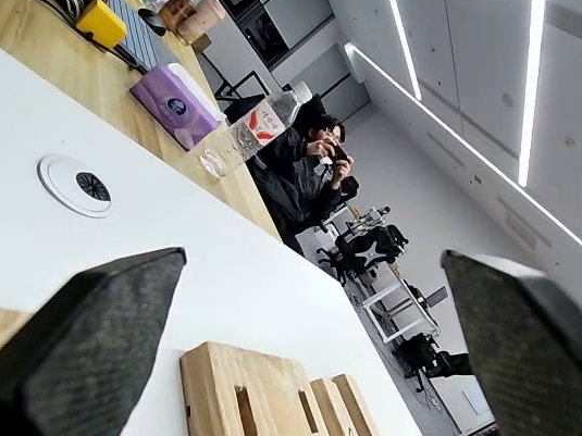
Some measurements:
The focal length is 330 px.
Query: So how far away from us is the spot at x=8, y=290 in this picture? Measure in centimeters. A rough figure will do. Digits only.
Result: 18
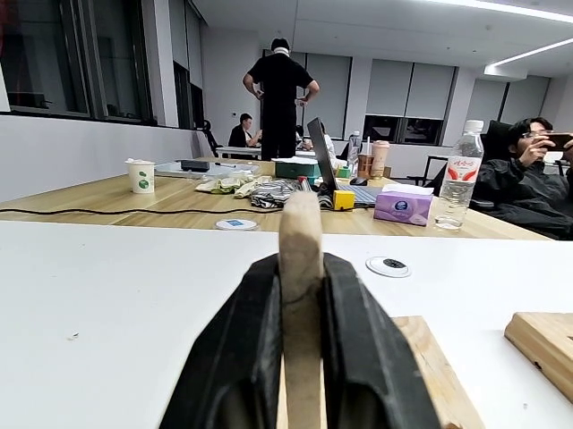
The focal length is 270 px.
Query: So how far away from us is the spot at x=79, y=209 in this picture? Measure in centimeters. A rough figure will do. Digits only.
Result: 47
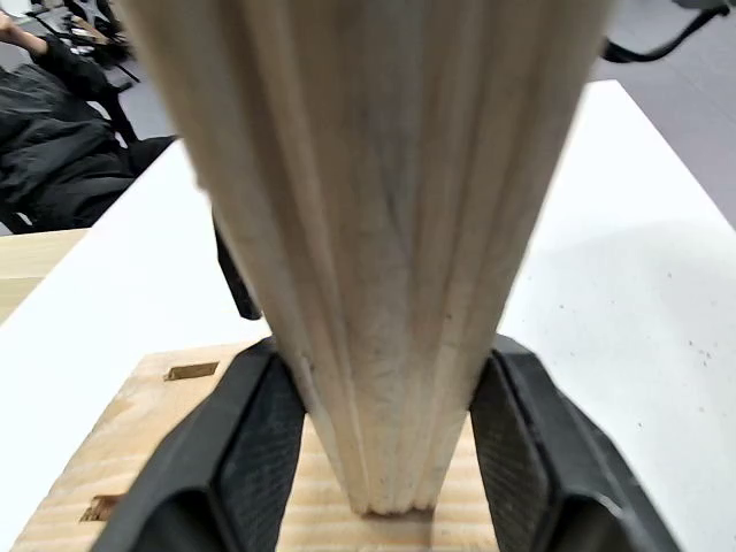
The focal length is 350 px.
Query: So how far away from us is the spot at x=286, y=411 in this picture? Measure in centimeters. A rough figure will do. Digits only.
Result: 8
